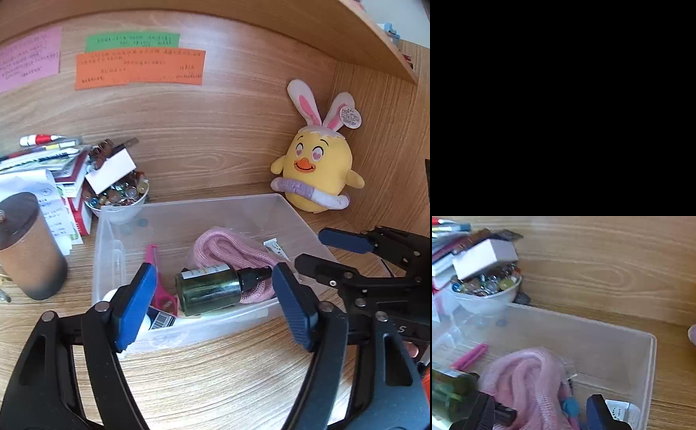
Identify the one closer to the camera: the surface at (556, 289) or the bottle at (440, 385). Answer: Going with the bottle at (440, 385).
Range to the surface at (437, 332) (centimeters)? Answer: Roughly 27.9 centimetres from the viewpoint.
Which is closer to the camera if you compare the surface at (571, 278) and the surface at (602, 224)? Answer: the surface at (602, 224)
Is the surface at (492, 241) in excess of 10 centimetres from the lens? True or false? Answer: true
